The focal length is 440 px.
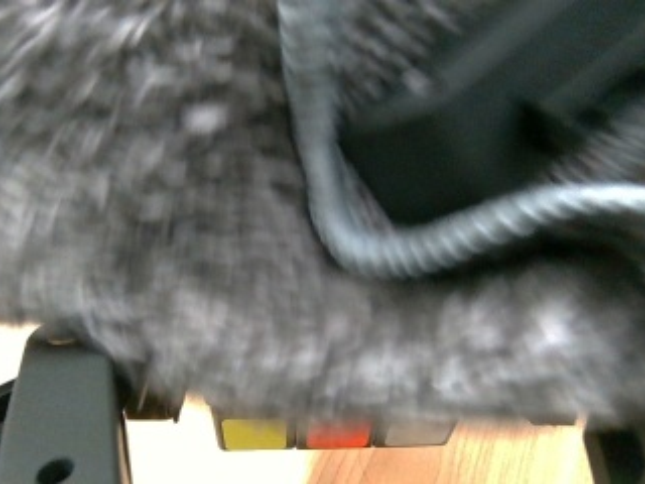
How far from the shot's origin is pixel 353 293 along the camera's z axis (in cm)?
7.0

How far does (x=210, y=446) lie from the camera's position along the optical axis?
173 millimetres

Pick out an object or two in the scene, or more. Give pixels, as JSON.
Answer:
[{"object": "ribbed grey hem", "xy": [424, 243]}]

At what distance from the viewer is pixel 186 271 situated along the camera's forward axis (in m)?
0.070

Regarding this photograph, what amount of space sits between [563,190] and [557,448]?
13.8 centimetres

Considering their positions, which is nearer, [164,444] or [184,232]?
[184,232]

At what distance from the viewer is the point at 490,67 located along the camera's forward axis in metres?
0.050

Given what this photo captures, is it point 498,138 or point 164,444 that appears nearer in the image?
point 498,138

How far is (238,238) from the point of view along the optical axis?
7.1cm

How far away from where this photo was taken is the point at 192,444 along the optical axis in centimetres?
17.4

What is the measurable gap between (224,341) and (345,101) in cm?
4.2

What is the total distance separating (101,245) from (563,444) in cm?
16.8

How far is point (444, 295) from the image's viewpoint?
0.068 metres

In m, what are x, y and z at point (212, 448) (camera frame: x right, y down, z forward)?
(-0.044, 0.083, 0.172)

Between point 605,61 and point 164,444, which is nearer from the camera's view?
point 605,61

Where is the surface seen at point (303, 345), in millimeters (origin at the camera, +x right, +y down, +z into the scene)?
(-3, 16, 69)

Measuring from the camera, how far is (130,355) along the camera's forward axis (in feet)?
0.225
